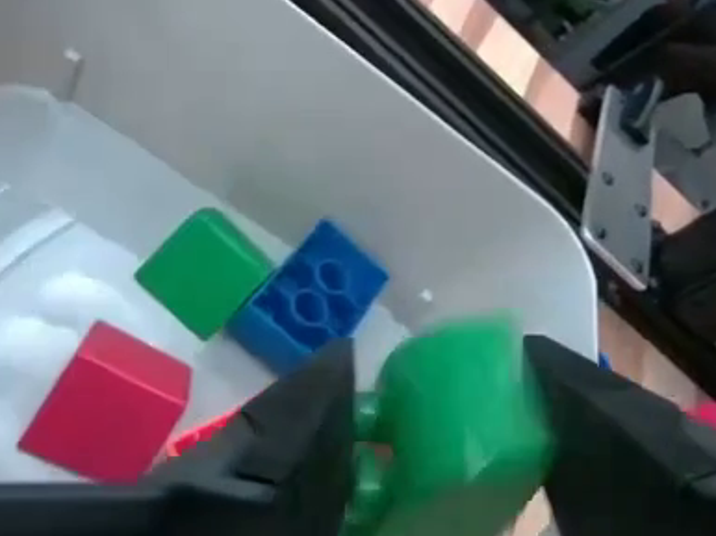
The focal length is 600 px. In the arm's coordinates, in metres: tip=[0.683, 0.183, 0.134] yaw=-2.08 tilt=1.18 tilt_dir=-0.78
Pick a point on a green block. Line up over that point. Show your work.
Green block: at (453, 421)
Where the gripper would land: (435, 366)
Error right in the image: about -0.005 m (measured in the arm's xy plane; from this camera angle, the point appears right of the landing spot)
Error up in the image: about -0.016 m
Image right, in the arm's axes = (cos(yaw), sin(yaw)) = (cos(-2.08), sin(-2.08)) = (-0.487, -0.873)
Image up, in the arm's axes = (-sin(yaw), cos(yaw)) = (0.873, -0.487)
Move = error right * image right + error up * image up = -0.005 * (-0.487, -0.873) + (-0.016) * (0.873, -0.487) = (-0.012, 0.012) m
Target = tip + move = (0.683, 0.183) + (-0.012, 0.012) = (0.671, 0.195) m
Length of the move = sqrt((-0.012)^2 + 0.012^2) = 0.017 m
Lined up to begin with (within 0.02 m)? 0.017 < 0.02, so yes
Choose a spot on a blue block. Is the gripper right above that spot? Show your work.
Blue block: at (314, 293)
Where the gripper would land: (435, 366)
Error right in the image: about 0.005 m (measured in the arm's xy plane; from this camera angle, the point appears left of the landing spot)
Error up in the image: about 0.063 m
Image right, in the arm's axes = (cos(yaw), sin(yaw)) = (cos(-2.08), sin(-2.08)) = (-0.487, -0.873)
Image up, in the arm's axes = (-sin(yaw), cos(yaw)) = (0.873, -0.487)
Move = error right * image right + error up * image up = 0.005 * (-0.487, -0.873) + 0.063 * (0.873, -0.487) = (0.053, -0.035) m
Target = tip + move = (0.683, 0.183) + (0.053, -0.035) = (0.736, 0.148) m
Length of the move = sqrt(0.053^2 + (-0.035)^2) = 0.064 m
Lined up (within 0.02 m)? 0.064 >= 0.02, so no
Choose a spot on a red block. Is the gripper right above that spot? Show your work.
Red block: at (108, 399)
Where the gripper would land: (435, 366)
Error right in the image: about -0.044 m
Error up in the image: about 0.015 m (measured in the arm's xy plane; from this camera angle, the point appears below the landing spot)
Image right, in the arm's axes = (cos(yaw), sin(yaw)) = (cos(-2.08), sin(-2.08)) = (-0.487, -0.873)
Image up, in the arm's axes = (-sin(yaw), cos(yaw)) = (0.873, -0.487)
Move = error right * image right + error up * image up = -0.044 * (-0.487, -0.873) + 0.015 * (0.873, -0.487) = (0.035, 0.031) m
Target = tip + move = (0.683, 0.183) + (0.035, 0.031) = (0.718, 0.214) m
Length of the move = sqrt(0.035^2 + 0.031^2) = 0.047 m
Lined up (within 0.02 m)? 0.047 >= 0.02, so no
